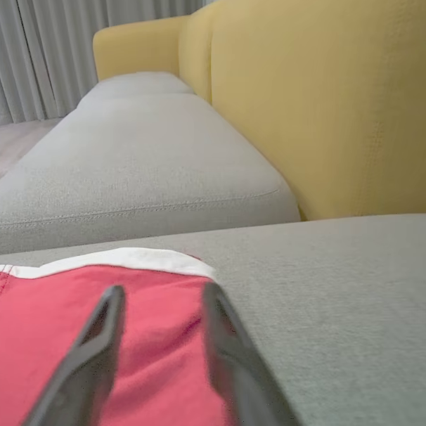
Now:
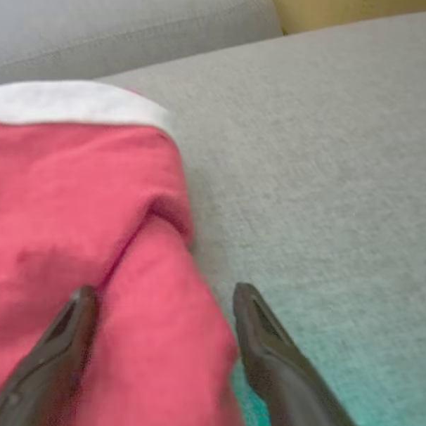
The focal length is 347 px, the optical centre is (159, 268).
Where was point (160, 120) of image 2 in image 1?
[211, 274]
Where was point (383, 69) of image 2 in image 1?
[357, 256]
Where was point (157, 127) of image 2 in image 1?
[209, 278]
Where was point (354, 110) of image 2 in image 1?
[334, 280]
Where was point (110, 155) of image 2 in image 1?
[184, 291]
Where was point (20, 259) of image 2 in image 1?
[132, 340]
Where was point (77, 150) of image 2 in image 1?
[165, 286]
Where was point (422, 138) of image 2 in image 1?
[375, 303]
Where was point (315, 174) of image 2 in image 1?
[304, 317]
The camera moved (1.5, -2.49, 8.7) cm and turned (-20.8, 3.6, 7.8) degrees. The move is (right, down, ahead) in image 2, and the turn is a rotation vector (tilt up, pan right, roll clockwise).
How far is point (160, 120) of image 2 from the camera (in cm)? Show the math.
Same point in image 1: (211, 274)
Lens distortion: small
With the camera's turn undone = (211, 274) rotated by (20.8, -3.6, -7.8) degrees = (183, 138)
Parallax in x = 183 - 160 = 23 px
Pixels from centre = 183 - 159 = 24 px
Depth = (focal length * move right - pixels from centre * move ahead) / parallax = (347 * 1.5 - 24 * 8.7) / 23 = (520.5 - 208.8) / 23 = 311.7 / 23 = 13.6 cm
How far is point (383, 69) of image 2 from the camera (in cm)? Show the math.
Same point in image 1: (357, 256)
Lens distortion: too large to triangulate
Depth by eye: about 18.5 cm
